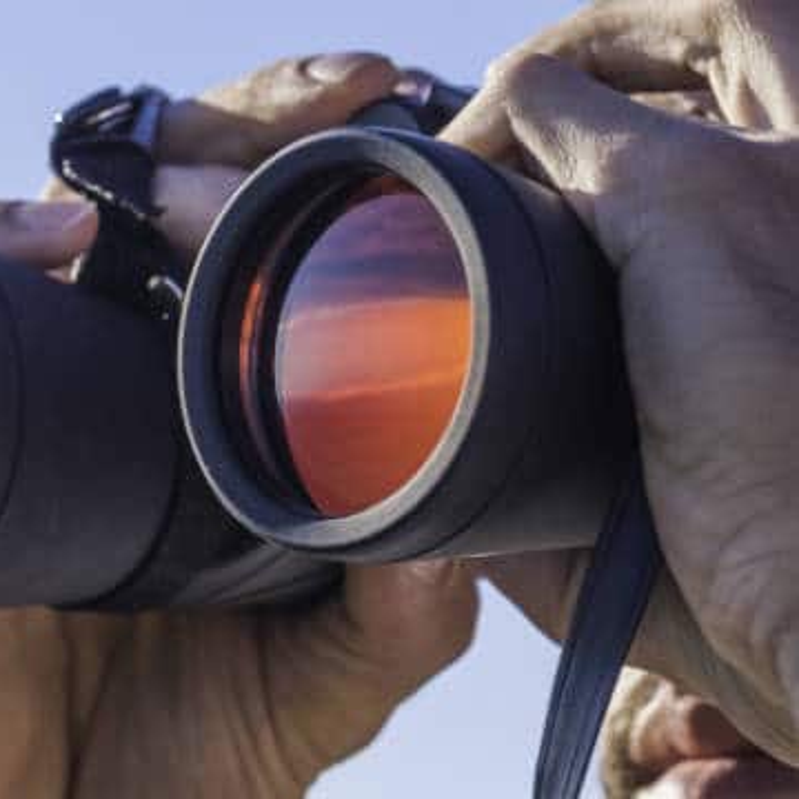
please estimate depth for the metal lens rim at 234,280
From the lens, the metal lens rim at 234,280 is about 0.527 meters away.
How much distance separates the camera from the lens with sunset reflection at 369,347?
The lens with sunset reflection at 369,347 has a depth from the camera of 0.514 meters.
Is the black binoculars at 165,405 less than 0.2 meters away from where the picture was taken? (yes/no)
No.
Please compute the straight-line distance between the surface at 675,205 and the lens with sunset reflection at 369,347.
The segment joining the surface at 675,205 and the lens with sunset reflection at 369,347 has a length of 0.047 meters.
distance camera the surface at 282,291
The surface at 282,291 sits 0.531 meters from the camera.
